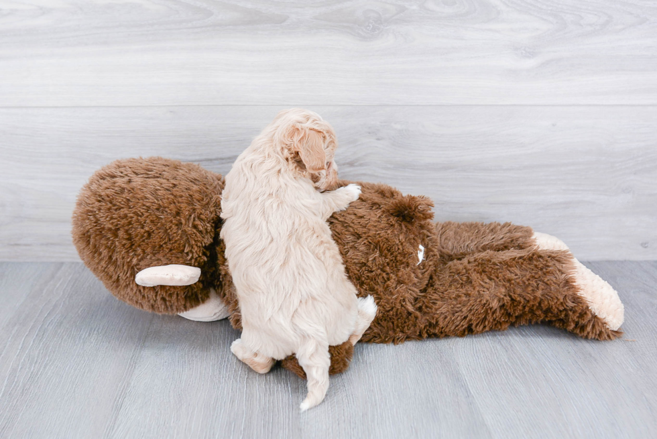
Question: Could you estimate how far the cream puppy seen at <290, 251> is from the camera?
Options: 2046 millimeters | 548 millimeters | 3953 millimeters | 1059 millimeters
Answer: 548 millimeters

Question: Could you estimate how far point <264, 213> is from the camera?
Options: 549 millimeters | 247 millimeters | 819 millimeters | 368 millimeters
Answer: 549 millimeters

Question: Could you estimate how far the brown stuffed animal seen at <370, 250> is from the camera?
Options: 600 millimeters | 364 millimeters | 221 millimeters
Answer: 600 millimeters

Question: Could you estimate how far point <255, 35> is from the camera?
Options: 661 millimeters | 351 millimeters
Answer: 661 millimeters

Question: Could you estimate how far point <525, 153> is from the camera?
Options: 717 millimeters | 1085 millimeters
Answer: 717 millimeters

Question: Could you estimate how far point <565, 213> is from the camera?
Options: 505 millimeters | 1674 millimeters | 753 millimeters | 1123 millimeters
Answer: 753 millimeters

